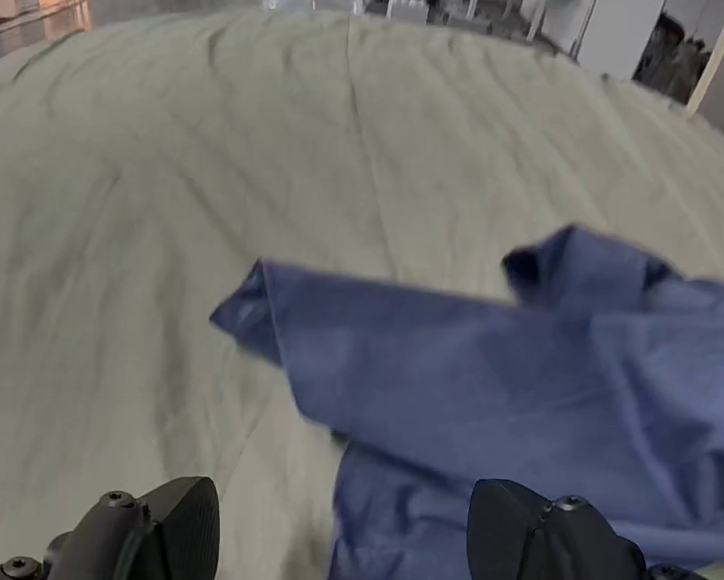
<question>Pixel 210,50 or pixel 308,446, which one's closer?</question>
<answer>pixel 308,446</answer>
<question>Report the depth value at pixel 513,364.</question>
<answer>18.3 cm</answer>
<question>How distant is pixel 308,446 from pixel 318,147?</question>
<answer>23.6 cm</answer>
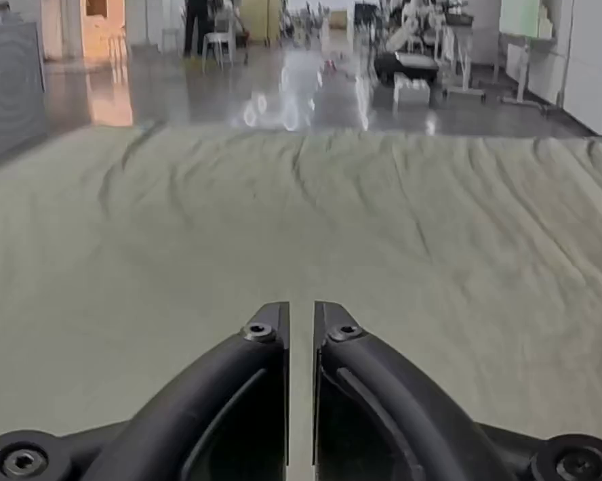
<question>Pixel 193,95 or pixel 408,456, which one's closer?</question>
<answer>pixel 408,456</answer>
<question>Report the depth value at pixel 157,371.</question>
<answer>34.5 cm</answer>
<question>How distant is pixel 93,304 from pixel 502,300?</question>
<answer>47.5 cm</answer>
